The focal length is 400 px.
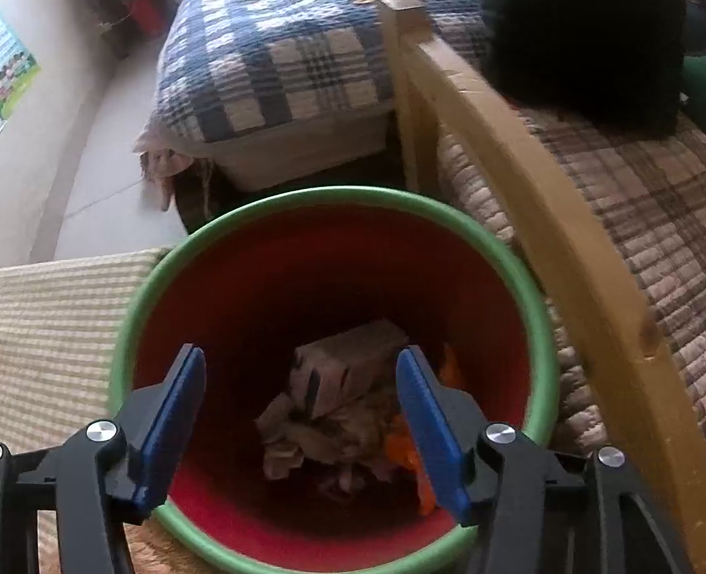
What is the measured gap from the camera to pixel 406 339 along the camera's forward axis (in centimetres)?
36.7

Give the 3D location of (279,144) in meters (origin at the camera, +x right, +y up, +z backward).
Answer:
(-0.079, 0.157, -0.422)

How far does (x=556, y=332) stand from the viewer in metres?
0.193

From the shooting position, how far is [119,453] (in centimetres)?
6.8

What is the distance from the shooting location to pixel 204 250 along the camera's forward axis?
255 millimetres

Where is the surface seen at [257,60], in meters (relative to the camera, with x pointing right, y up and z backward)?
(-0.090, 0.224, -0.346)

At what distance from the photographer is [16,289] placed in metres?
0.325

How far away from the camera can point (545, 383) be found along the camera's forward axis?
0.173m

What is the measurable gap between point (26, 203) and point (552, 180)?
1358 mm

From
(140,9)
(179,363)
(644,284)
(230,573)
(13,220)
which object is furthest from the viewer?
(140,9)

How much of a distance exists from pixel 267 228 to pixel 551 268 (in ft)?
0.605

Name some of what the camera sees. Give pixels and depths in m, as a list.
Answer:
- bin (542,338): 0.184 m

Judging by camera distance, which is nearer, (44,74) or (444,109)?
(444,109)

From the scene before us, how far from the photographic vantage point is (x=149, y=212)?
3.275 ft

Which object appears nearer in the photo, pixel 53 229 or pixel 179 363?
pixel 179 363

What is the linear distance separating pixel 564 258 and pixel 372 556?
0.169m

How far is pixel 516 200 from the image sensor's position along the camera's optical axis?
195mm

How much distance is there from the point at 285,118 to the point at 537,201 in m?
0.283
